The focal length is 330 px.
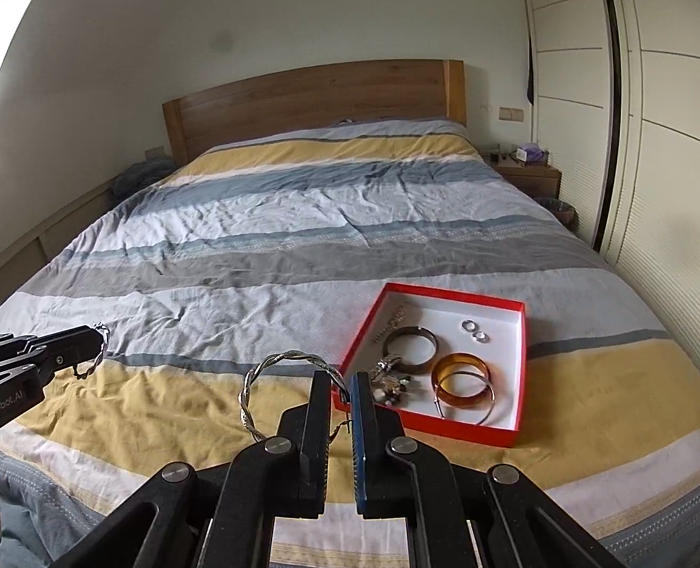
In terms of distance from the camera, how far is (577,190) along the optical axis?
139.1 cm

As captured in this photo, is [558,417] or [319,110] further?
[319,110]

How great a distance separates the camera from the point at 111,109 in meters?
1.607

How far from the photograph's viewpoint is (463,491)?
6.4 centimetres

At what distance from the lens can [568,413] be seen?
0.294 meters

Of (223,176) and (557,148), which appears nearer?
(223,176)

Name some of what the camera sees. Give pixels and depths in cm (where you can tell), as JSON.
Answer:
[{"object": "red tray", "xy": [510, 438], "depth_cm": 27.4}, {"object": "twisted silver bangle", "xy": [274, 387]}]

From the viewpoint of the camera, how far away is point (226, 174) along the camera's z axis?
4.677 feet

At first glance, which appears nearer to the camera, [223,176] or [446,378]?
[446,378]

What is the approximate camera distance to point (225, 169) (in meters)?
1.462

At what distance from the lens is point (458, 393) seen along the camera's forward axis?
1.166ft

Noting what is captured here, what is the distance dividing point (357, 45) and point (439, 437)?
199.9cm

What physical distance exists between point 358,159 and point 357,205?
0.584 meters

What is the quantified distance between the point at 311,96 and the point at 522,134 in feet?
4.456

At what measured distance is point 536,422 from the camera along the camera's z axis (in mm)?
298

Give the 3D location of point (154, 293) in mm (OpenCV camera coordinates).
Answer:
(-403, 17, 597)

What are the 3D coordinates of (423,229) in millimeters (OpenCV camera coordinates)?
(166, -124, 727)

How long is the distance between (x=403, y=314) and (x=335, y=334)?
0.104 metres
